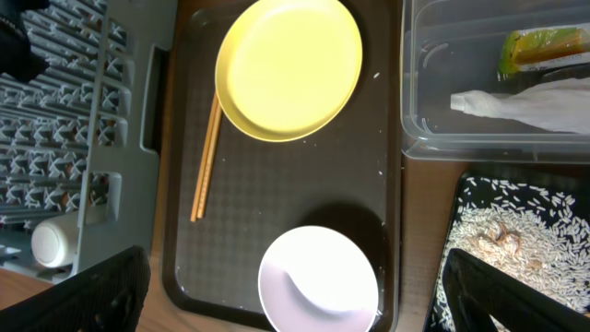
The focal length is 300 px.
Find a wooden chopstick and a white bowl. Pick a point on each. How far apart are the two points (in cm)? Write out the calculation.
Wooden chopstick: at (204, 180), depth: about 39.3 cm
White bowl: at (318, 290), depth: about 32.3 cm
Gap across the image: about 18.5 cm
Depth gap = 39.3 - 32.3 = 7.0 cm
Straight-line distance = sqrt(gap across the image^2 + depth gap^2) = sqrt(18.5^2 + 7.0^2) = 19.8 cm
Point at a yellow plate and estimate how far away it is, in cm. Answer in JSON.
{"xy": [289, 60], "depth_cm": 36.5}
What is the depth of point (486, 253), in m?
0.275
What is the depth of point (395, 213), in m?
0.309
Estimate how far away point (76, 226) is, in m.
0.354
